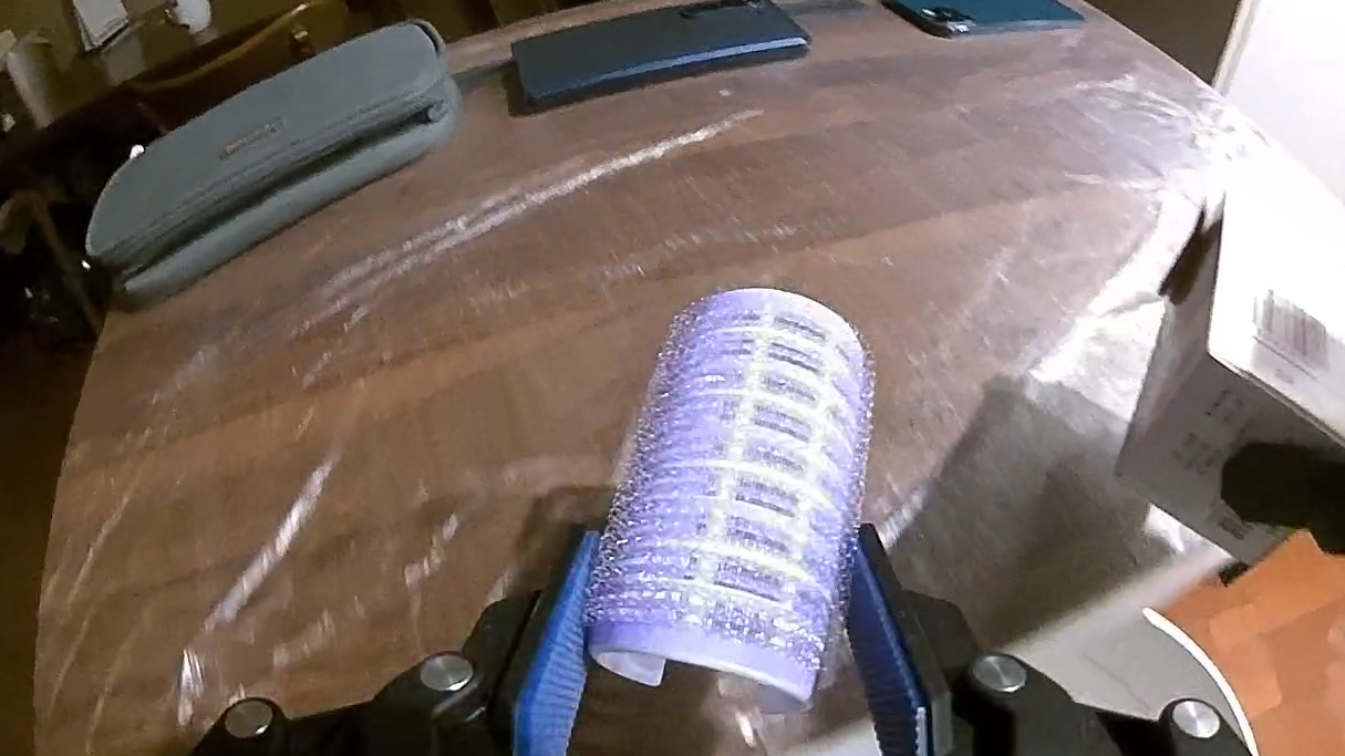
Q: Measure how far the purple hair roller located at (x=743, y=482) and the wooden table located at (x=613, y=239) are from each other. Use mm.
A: From the purple hair roller located at (x=743, y=482) to the wooden table located at (x=613, y=239) it is 172 mm.
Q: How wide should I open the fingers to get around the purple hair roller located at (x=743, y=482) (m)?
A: From the image, the width of the purple hair roller located at (x=743, y=482) is estimated at 0.041 m.
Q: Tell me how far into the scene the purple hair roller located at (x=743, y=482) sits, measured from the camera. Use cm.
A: The purple hair roller located at (x=743, y=482) lies at roughly 10.7 cm from the camera.
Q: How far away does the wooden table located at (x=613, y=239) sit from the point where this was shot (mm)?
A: The camera sees the wooden table located at (x=613, y=239) at a depth of 257 mm.
